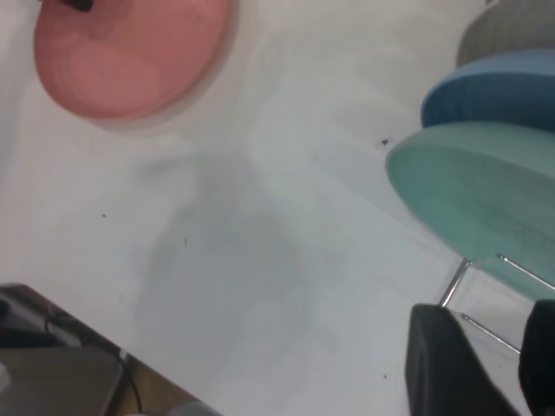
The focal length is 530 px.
### 40 cm: is the surface at (467, 209) farther than that from the camera?
No.

### Give the 3D distance separating the surface at (442, 315) and the rack at (494, 334). [cm] Tell me briefly.
approx 26.9 cm

### Which of the surface at (539, 62) and the rack at (494, 334) is at the greater distance from the camera? Tell me briefly.
Probably the rack at (494, 334).

